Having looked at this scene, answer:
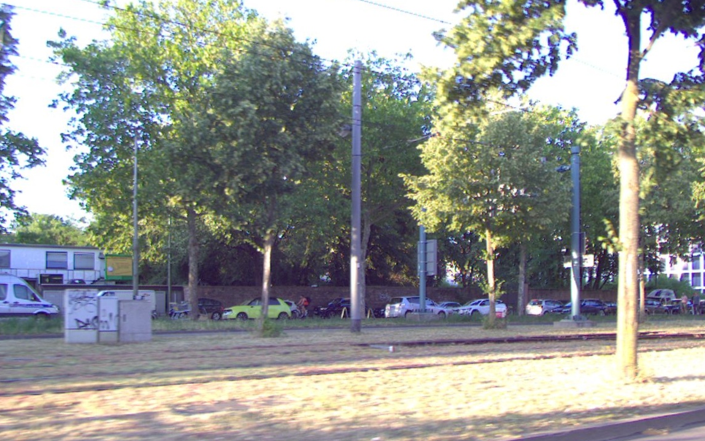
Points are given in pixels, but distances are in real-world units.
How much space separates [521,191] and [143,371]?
20852 millimetres

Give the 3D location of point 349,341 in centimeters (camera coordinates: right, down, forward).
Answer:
(-10, 292, 1507)

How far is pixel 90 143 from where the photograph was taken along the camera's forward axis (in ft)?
101

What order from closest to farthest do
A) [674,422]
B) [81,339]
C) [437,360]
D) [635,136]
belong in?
[674,422] → [635,136] → [437,360] → [81,339]

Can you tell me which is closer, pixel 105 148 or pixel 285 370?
pixel 285 370

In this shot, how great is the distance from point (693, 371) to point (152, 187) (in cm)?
2187

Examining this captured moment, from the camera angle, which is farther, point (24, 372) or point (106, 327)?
point (106, 327)

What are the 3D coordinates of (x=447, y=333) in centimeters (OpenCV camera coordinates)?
(281, 328, 1826)

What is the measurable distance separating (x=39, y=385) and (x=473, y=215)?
18.7 metres

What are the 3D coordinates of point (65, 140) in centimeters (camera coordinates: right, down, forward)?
(-1486, -399, 3037)

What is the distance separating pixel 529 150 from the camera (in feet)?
75.3

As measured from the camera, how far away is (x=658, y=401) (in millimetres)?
7214

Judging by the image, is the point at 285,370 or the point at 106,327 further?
the point at 106,327

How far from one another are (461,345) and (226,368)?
690 cm

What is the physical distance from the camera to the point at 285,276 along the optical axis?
54.7 m

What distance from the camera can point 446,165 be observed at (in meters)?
24.0

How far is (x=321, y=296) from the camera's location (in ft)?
162

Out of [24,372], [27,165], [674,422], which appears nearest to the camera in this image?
[674,422]

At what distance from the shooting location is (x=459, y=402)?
703 cm

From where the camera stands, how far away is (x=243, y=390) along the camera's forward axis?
25.1 feet

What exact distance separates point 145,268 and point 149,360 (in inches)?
2155

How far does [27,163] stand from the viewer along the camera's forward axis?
2571 centimetres

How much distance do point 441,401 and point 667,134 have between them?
5297 millimetres
